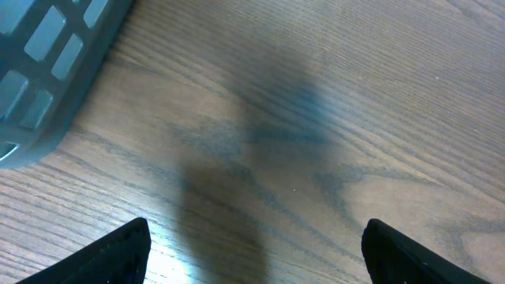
Q1. What distance lies between the grey plastic basket seen at [57, 31] and the tips of the gripper in inches? Just the number.
A1. 5.5

